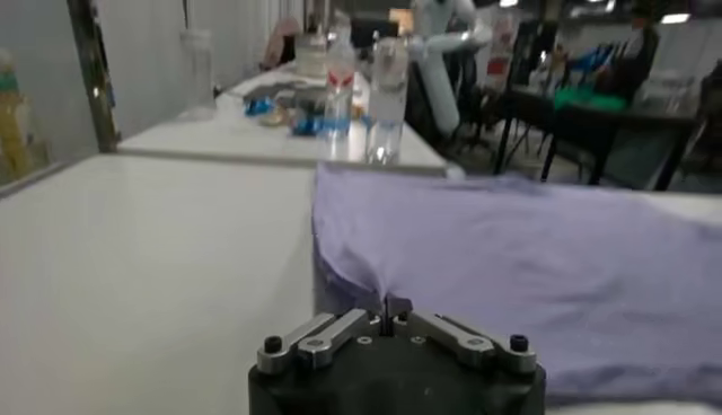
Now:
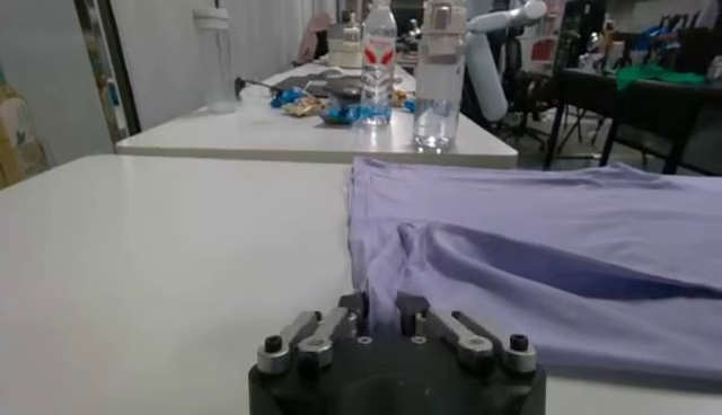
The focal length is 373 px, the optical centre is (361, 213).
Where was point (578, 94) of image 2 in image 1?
[523, 110]
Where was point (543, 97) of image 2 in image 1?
[495, 111]
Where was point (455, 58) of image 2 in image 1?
[398, 89]
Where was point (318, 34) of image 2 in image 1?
[285, 38]
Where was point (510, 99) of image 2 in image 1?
[464, 112]
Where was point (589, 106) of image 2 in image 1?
[533, 122]
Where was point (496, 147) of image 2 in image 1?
[430, 159]
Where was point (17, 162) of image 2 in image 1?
[26, 159]
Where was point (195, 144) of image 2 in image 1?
[185, 148]
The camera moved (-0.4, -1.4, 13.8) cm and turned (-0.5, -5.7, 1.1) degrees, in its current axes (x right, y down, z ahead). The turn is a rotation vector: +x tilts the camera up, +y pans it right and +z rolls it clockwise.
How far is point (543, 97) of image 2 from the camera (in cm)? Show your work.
Match in image 1: (495, 111)
Lens distortion: small
With the camera's turn undone = (495, 111) rotated by (0.5, 5.7, -1.1) degrees = (537, 100)
Parallax in x = 537 - 543 = -6 px, too small to triangulate
Depth ~ 303.8 cm
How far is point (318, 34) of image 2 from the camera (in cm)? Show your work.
Match in image 1: (285, 38)
Lens distortion: small
With the camera's turn undone = (285, 38) rotated by (0.5, 5.7, -1.1) degrees = (319, 38)
Parallax in y = 38 - 34 = 4 px, too small to triangulate
Depth ~ 453.3 cm
